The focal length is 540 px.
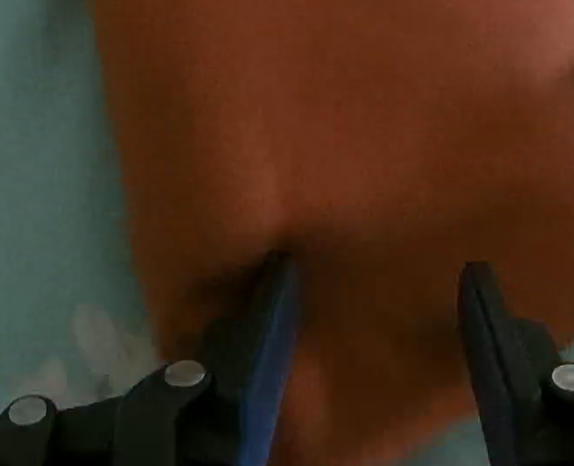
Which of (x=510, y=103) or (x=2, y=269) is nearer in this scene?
(x=2, y=269)

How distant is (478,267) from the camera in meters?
0.113

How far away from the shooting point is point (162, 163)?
0.418 feet

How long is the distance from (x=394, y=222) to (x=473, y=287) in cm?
3.7

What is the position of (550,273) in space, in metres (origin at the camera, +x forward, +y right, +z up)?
(0.147, 0.077, -0.014)

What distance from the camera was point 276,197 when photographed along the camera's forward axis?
0.130 meters

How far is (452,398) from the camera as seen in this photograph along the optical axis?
0.427 feet

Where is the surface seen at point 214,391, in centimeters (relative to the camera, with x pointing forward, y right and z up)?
(8.4, -1.2, -2.6)

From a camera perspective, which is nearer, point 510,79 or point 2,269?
point 2,269

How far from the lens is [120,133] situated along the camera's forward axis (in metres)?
0.133

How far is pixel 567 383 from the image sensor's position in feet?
0.245

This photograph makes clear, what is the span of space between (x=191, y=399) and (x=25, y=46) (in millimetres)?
131

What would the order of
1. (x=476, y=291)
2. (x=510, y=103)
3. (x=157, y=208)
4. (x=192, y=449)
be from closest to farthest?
(x=192, y=449)
(x=476, y=291)
(x=157, y=208)
(x=510, y=103)

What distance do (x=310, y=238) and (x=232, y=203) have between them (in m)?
0.022

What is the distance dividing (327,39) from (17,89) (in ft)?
0.318

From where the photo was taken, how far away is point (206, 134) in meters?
0.126

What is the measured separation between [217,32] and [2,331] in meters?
0.097

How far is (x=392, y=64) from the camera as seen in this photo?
150 mm

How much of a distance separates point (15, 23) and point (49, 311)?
0.095 m

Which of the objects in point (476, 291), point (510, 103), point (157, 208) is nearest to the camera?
point (476, 291)

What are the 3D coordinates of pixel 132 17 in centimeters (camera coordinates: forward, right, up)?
(13.4, -4.4, 5.6)

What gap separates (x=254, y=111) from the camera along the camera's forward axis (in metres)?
0.132

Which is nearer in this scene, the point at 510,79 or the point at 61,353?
the point at 61,353
